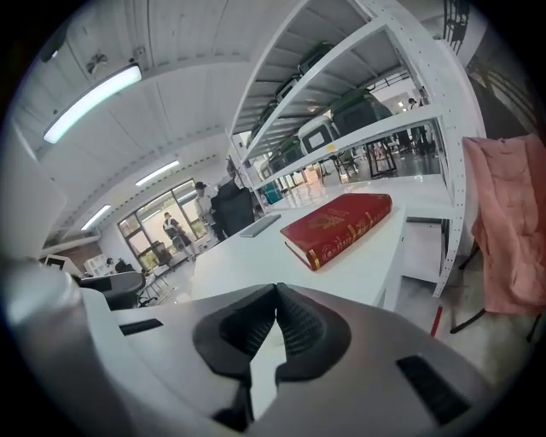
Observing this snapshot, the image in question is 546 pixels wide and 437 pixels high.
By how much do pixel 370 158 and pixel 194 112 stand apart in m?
3.748

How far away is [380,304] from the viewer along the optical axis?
0.426ft

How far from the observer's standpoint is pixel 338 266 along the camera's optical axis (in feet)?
0.732

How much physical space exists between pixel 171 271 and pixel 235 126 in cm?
484.3

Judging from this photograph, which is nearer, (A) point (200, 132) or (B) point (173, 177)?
(A) point (200, 132)

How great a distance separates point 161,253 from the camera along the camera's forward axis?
3717 mm

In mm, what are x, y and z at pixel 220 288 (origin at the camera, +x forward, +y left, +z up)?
(330, 155, -198)

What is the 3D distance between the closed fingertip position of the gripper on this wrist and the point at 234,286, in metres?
0.265

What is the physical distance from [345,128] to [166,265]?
5695 mm

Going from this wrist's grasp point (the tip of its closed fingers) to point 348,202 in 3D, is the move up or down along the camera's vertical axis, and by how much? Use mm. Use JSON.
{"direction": "up", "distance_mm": 105}

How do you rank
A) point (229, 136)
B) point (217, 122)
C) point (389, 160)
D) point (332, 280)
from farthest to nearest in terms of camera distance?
point (217, 122) > point (389, 160) > point (229, 136) > point (332, 280)

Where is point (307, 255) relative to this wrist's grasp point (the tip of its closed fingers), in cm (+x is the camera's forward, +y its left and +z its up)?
(12.1, -6.8, -1.2)

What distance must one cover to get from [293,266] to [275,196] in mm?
4551

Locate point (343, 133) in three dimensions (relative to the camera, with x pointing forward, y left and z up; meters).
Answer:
(0.667, -0.435, 0.547)

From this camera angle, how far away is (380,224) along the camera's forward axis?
26.1 centimetres

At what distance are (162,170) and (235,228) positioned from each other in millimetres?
2995

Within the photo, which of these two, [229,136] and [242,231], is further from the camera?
[229,136]

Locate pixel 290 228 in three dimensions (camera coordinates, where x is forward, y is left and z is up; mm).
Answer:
(370, -47, -24)

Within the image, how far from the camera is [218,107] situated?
2.076 m

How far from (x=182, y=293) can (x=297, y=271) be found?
116.97 inches

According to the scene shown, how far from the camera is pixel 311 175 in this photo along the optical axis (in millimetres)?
6827

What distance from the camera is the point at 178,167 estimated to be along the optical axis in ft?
12.186

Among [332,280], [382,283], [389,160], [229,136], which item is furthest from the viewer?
[389,160]

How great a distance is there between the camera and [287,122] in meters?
1.104

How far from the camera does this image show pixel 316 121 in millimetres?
789

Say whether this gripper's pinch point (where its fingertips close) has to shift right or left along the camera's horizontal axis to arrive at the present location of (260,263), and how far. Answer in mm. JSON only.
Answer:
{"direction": "left", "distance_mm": 34}

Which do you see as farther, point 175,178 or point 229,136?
point 175,178
